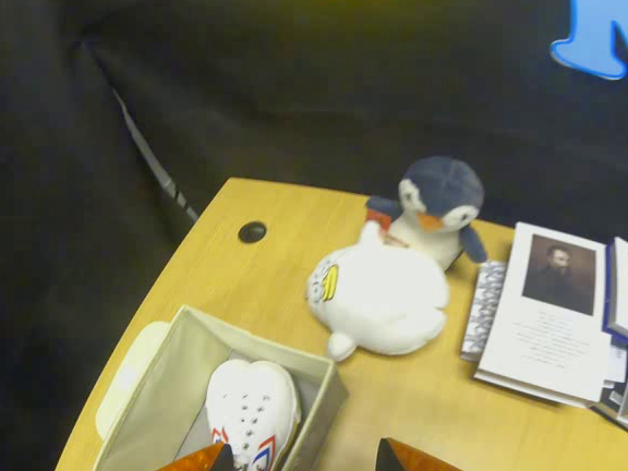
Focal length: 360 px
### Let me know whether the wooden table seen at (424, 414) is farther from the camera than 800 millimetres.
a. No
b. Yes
a

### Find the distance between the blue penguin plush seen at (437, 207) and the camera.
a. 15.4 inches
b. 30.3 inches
a

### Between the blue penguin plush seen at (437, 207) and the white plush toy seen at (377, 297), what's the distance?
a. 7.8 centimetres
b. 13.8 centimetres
b

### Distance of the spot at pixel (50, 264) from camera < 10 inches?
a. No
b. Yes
a

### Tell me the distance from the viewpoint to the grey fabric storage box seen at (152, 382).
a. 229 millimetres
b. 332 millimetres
b

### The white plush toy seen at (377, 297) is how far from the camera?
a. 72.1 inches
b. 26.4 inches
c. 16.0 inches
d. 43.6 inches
c

